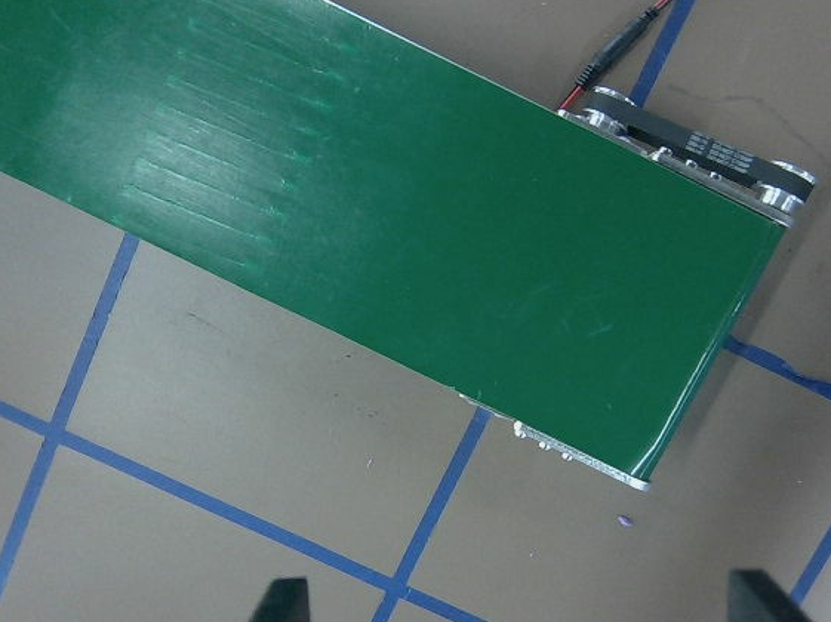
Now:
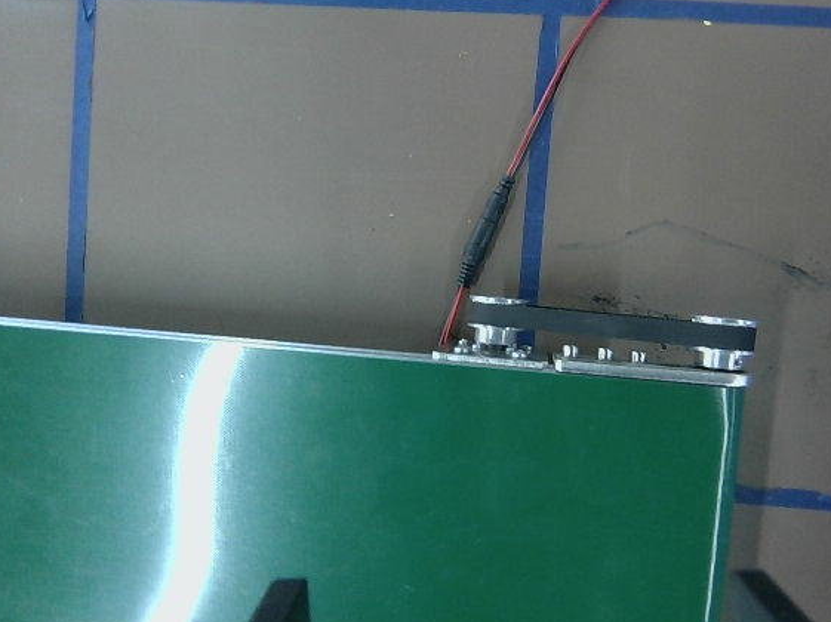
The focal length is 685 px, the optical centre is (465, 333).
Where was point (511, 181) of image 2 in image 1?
[656, 13]
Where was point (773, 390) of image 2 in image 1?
[785, 269]
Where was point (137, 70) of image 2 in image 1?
out of view
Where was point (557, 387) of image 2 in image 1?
[649, 172]
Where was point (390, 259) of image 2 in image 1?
[528, 41]
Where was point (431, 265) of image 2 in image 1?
[560, 60]
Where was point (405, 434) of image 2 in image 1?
[512, 166]
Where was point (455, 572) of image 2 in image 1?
[508, 290]
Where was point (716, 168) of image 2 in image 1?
[817, 72]
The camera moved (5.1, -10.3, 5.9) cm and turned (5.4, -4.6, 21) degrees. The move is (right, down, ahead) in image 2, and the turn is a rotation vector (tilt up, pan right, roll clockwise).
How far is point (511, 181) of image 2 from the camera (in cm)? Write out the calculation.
In image 1: (656, 13)
Lens distortion: small
Corrected for the turn = (656, 13) rotated by (-5.4, 4.6, -21) degrees = (592, 27)
Shift in y = 27 - 181 = -154 px
Pixels from centre = 27 - 333 = -306 px
Depth = (focal length * move down - pixels from centre * move ahead) / shift = (685 * (-10.3) - (-306) * 5.9) / (-154) = (-7055.5 - (-1805.4)) / (-154) = -5250.1 / (-154) = 34.1 cm
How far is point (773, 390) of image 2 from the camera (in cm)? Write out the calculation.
In image 1: (785, 269)
Lens distortion: small
Corrected for the turn = (785, 269) rotated by (-5.4, 4.6, -21) degrees = (815, 208)
Shift in y = 208 - 390 = -182 px
Pixels from centre = 208 - 333 = -125 px
Depth = (focal length * move down - pixels from centre * move ahead) / shift = (685 * (-10.3) - (-125) * 5.9) / (-182) = (-7055.5 - (-737.5)) / (-182) = -6318 / (-182) = 34.7 cm
